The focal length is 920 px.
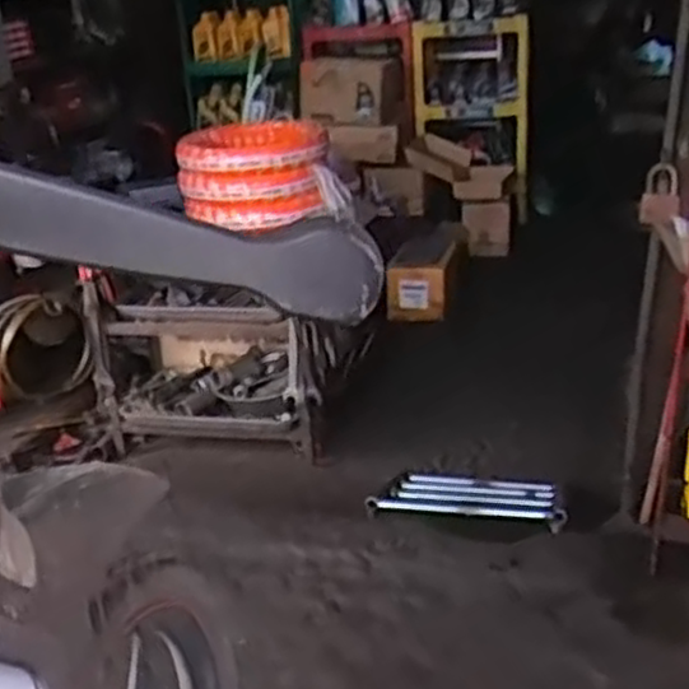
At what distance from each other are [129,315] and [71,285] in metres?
0.20

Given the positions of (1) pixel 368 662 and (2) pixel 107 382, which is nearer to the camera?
(1) pixel 368 662

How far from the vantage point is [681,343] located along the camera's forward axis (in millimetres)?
1515

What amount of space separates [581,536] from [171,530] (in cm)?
79.9

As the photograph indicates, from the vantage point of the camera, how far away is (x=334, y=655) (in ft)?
4.82

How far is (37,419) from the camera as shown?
251.5cm

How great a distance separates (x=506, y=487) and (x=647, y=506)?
1.453 ft

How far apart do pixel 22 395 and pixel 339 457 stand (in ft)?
3.04

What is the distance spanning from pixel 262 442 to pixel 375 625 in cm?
92.8

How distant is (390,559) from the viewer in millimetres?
1667

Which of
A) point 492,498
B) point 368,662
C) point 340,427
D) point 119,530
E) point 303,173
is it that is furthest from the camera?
point 303,173

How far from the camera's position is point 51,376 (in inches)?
101.26

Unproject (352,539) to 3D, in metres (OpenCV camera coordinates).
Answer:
(0.014, 0.359, 1.669)

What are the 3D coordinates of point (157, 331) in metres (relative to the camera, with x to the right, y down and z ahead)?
(-0.514, -0.033, 2.524)

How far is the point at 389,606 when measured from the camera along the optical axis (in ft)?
5.31

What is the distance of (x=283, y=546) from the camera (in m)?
1.66

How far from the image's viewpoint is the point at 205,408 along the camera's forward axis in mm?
2372

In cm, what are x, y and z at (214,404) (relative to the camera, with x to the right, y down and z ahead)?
(-33.7, 15.6, 236.9)

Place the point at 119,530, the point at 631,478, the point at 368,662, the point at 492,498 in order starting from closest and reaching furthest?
the point at 119,530
the point at 368,662
the point at 631,478
the point at 492,498

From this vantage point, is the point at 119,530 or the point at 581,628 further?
the point at 581,628

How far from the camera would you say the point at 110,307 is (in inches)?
94.02

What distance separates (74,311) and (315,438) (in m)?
0.78

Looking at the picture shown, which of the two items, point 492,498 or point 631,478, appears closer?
point 631,478
